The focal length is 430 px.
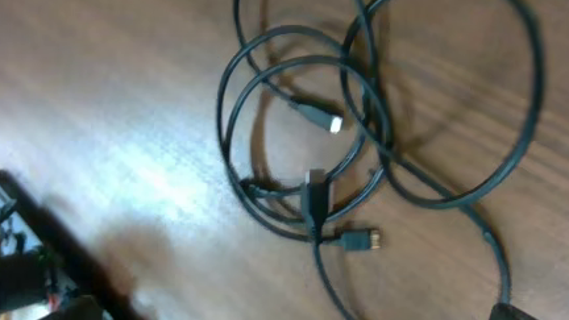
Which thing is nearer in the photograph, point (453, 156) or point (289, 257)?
point (453, 156)

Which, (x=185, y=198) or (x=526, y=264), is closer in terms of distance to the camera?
(x=526, y=264)

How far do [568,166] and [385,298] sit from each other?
14.2cm

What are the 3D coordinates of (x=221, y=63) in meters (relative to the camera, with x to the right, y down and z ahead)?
(-0.053, -0.083, 0.371)

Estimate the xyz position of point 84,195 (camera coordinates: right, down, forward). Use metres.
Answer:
(-0.231, 0.041, 0.501)

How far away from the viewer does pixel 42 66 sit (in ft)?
1.77

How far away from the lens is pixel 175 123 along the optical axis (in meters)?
0.41

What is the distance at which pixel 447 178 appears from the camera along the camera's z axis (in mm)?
266

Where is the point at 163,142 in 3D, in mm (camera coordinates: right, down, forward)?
(-116, -16, 418)

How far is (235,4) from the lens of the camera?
13.81 inches

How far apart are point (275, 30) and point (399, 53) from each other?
0.329 ft

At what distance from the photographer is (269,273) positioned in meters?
0.35

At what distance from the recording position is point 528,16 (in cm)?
23.7

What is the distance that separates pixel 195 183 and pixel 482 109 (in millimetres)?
251

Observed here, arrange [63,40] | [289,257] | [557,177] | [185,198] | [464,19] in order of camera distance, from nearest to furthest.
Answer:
[557,177] → [464,19] → [289,257] → [185,198] → [63,40]

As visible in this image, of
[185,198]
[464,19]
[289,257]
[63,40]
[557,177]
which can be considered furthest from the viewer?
[63,40]

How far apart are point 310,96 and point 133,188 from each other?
0.756 feet

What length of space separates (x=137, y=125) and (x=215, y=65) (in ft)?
0.39

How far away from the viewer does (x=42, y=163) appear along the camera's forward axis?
0.55m

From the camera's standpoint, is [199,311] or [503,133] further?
[199,311]

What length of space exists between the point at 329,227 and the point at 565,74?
178mm

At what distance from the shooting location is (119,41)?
0.45 meters

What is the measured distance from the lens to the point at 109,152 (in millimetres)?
470
